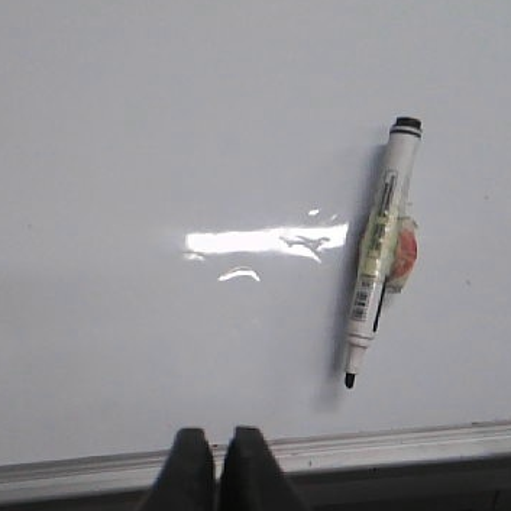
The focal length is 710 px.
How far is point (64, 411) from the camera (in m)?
0.357
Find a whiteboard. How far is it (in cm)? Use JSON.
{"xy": [64, 188], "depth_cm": 35.6}
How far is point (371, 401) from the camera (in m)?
0.372
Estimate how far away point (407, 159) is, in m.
0.350
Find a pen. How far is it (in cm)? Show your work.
Position in the image: (379, 239)
Edge pixels: (347, 385), (406, 118)
Apparent span = sqrt((406 - 347)**2 + (385 - 118)**2) = 273 px
Real span ~ 13.4 cm
Distance from the camera = focal length * real span / apparent span = 710 * 13.4 / 273 = 34.8 cm
